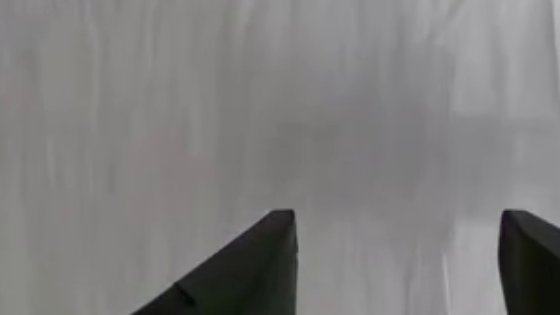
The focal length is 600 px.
**Question:** Estimate the real-world distance between the point at (134, 119) and the point at (240, 81). (Unit: mm)
**Answer:** 40

**Question:** Is the point at (403, 314) less than 100mm out from the lens? Answer yes or no.
**Answer:** No.

**Question:** Is the point at (134, 119) more distant from the camera than 500mm? Answer yes or no.
**Answer:** No.

**Question:** Compute the norm of the vector from the point at (482, 200) to the point at (403, 314). (Unit: mm)
**Answer:** 46

**Question:** Find the real distance, not the image one, between the point at (268, 116) and the point at (355, 41). (Unit: mm)
**Answer:** 38

**Question:** Is the point at (268, 116) less than 500mm out from the lens? Answer yes or no.
**Answer:** Yes.

**Question:** Depth estimate for the point at (240, 81), please. (Unit: mm)
**Answer:** 202

**Question:** The point at (355, 41): less than 400mm from camera? Answer yes or no.
**Answer:** Yes.

